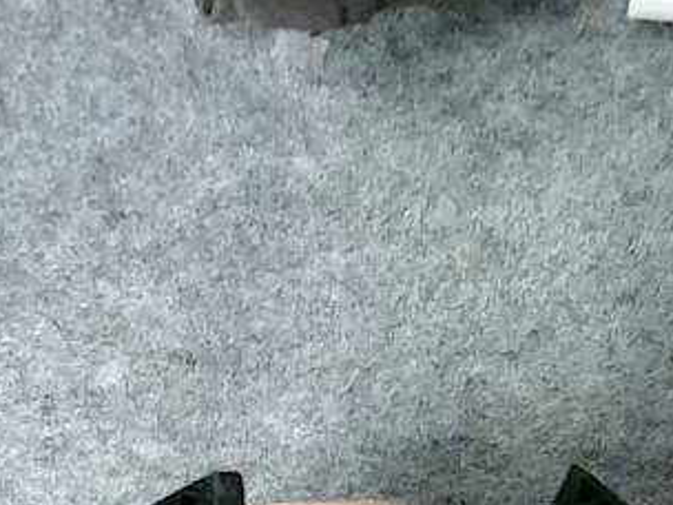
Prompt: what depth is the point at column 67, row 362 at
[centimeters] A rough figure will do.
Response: 19 centimeters

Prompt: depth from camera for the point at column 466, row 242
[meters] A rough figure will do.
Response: 0.18 meters

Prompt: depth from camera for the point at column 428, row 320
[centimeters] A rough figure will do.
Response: 19 centimeters

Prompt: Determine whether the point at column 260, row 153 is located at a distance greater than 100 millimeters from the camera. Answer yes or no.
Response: Yes

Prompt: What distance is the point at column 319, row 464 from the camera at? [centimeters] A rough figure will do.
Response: 20 centimeters

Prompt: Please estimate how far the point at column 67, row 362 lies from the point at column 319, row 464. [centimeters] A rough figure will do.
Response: 5 centimeters

